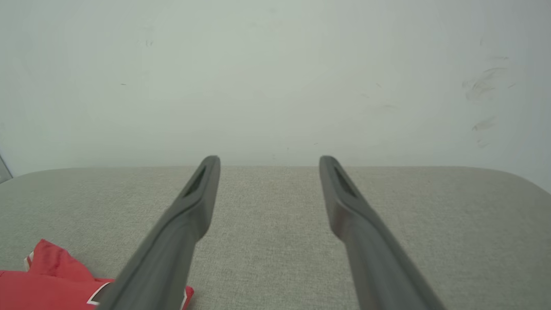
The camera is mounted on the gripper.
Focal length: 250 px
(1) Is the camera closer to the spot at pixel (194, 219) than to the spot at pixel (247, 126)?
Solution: yes
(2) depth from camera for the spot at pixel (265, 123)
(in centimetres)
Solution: 62.3
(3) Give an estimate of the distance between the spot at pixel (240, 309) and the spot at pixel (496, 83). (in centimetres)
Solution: 64.0
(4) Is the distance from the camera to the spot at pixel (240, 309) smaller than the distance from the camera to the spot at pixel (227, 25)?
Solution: yes
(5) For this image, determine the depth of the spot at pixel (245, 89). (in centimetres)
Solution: 59.3
